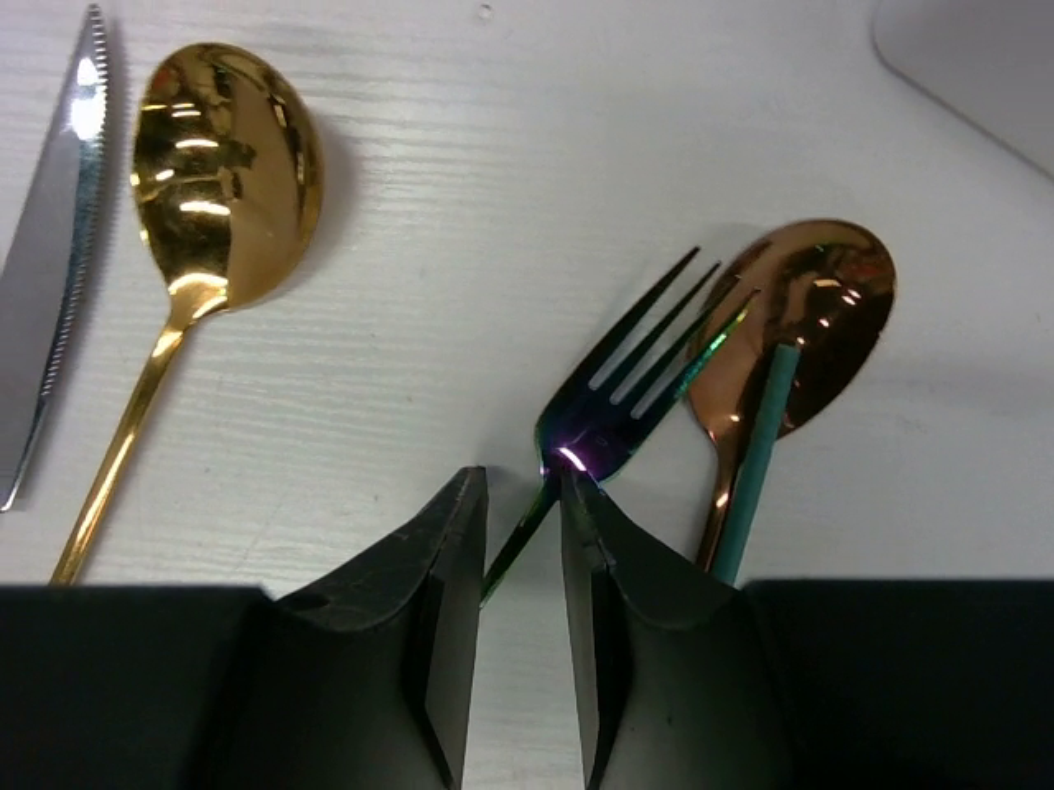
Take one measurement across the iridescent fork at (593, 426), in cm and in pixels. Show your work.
True size ≈ 2.2 cm
Endpoints: (555, 395), (629, 456)
Apparent size = √((629 − 555)² + (456 − 395)²) = 96 px
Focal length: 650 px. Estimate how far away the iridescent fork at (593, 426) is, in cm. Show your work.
Distance = focal length × true size ÷ apparent size = 650 × 2.2 ÷ 96 = 14.9 cm
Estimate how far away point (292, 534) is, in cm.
15.3
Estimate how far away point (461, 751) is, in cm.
11.4
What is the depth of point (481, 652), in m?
0.159
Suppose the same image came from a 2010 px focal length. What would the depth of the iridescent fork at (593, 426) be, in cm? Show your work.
Distance = focal length × true size ÷ apparent size = 2010 × 2.2 ÷ 96 = 46.1 cm
